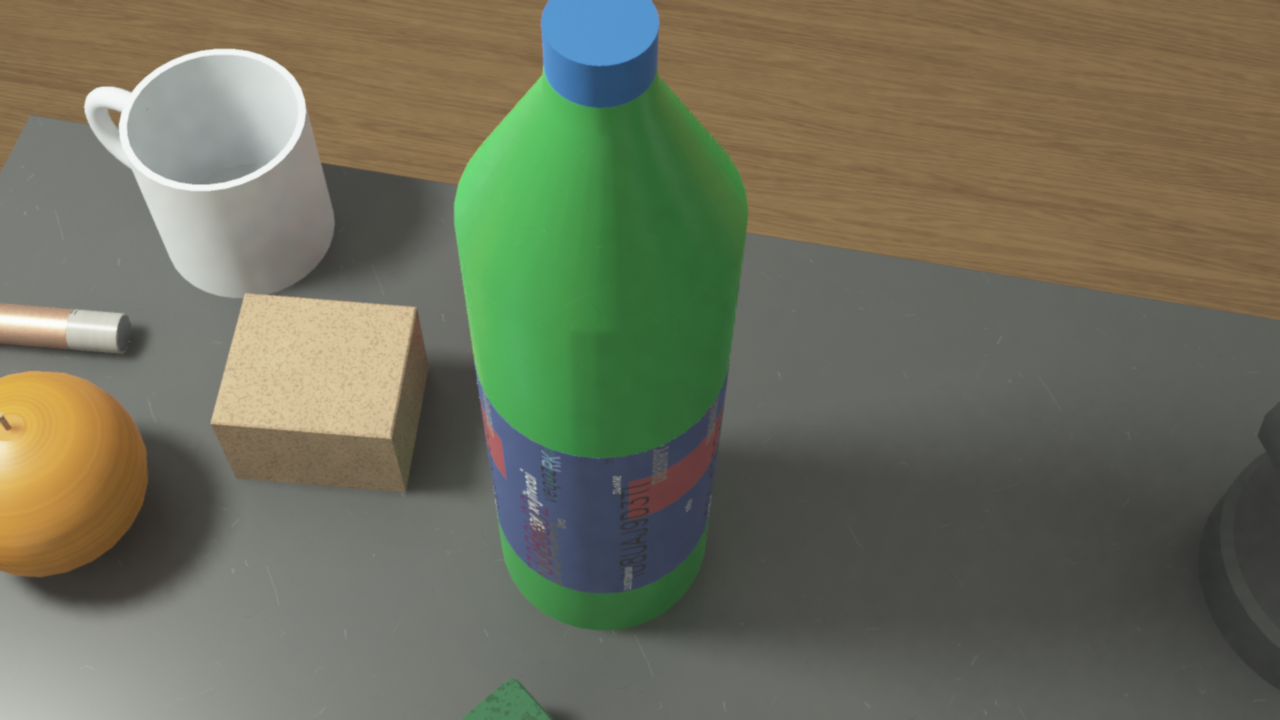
Prompt: Tell me if the box at (x=322, y=392) is beyond 1.6 m from the camera. Yes or no?
Response: No

Prompt: Which one is closer to the lens, the mug at (x=218, y=142) or the bottle at (x=601, y=319), in this image?
Response: bottle

Prompt: Give me the range from the camera to the spot at (x=133, y=114). Report lengths in meters. No need to be exact.
Response: 0.67

Prompt: the camera and the spot at (x=972, y=562) less than 0.9 m apart? Yes or no?
Response: Yes

Prompt: How far into the scene is the spot at (x=115, y=115), counting from the camera, in meters? No need to be exact.
Response: 1.93

Prompt: I want the depth gap: how far behind the spot at (x=283, y=212) is the spot at (x=939, y=178), in meters? No need to be exact.
Response: 1.22

